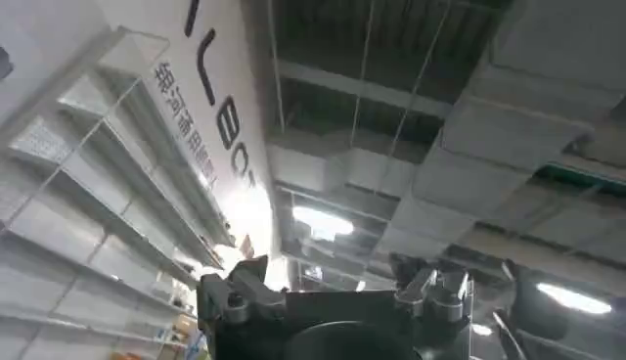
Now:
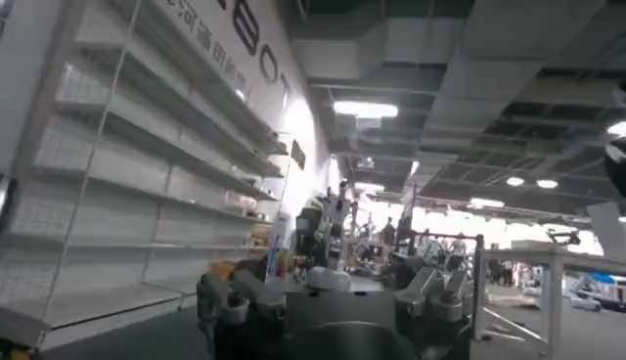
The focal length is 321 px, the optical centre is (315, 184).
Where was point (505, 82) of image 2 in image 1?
[447, 226]
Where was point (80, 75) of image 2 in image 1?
[47, 131]
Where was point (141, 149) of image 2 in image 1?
[81, 211]
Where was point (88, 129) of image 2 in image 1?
[32, 181]
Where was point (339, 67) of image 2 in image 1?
[305, 178]
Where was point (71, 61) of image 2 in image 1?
[45, 117]
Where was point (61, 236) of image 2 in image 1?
out of view
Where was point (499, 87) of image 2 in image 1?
[442, 229]
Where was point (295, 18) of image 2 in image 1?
[276, 127]
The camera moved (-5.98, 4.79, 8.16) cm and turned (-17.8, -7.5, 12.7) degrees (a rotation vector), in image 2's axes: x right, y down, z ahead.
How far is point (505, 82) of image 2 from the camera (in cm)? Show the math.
Match in image 1: (447, 226)
Lens distortion: small
Corrected for the turn = (447, 226) rotated by (17.8, 7.5, -12.7) degrees = (498, 87)
Disparity in x = 498 − 505 = -7 px, too small to triangulate
Depth by eye ≈ 393.9 cm
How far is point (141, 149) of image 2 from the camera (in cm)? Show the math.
Match in image 1: (81, 211)
Lens distortion: small
Corrected for the turn = (81, 211) rotated by (17.8, 7.5, -12.7) degrees = (140, 156)
Disparity in y = 156 − 149 = 7 px, too small to triangulate
Depth by eye ≈ 201.9 cm
